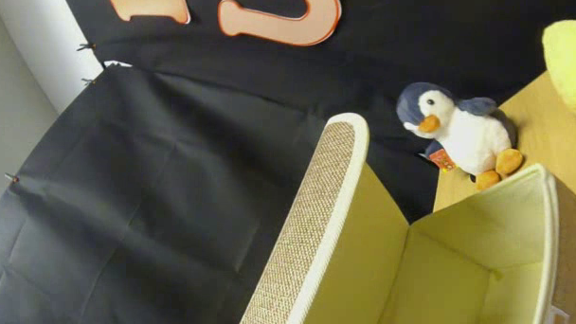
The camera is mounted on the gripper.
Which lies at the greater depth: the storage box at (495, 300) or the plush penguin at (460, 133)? The plush penguin.
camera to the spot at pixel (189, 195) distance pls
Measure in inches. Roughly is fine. The depth is 37 inches.
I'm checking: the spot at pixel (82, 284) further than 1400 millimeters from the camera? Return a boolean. false
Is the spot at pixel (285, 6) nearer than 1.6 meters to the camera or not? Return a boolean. true
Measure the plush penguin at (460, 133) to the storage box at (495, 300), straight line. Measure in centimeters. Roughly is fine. Close to 30 centimeters.
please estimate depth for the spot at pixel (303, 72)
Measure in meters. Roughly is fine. Estimated at 0.96 meters.
